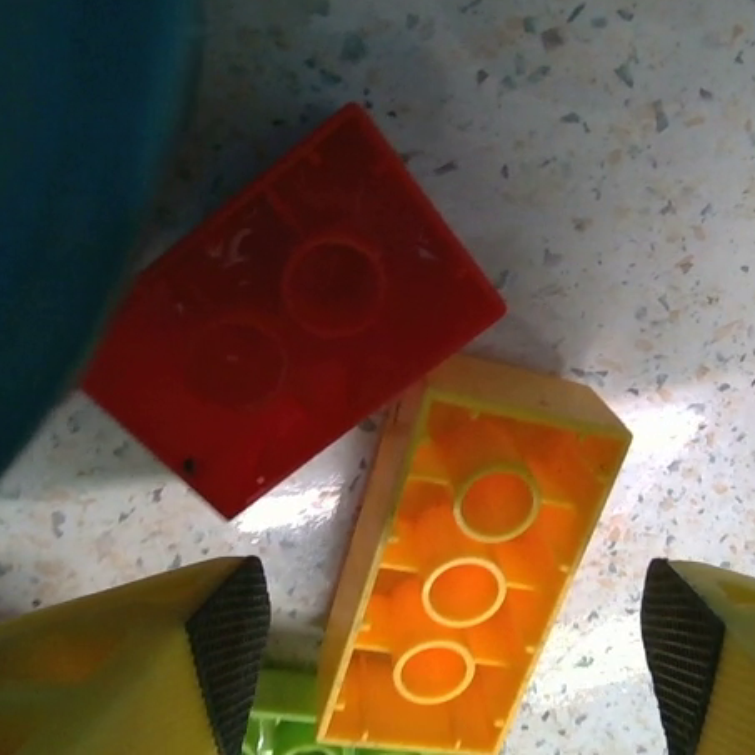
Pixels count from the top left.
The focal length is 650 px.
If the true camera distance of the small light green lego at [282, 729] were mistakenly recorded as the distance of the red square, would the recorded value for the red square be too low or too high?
Too high.

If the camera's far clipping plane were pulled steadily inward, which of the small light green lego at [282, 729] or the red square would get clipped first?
The small light green lego.

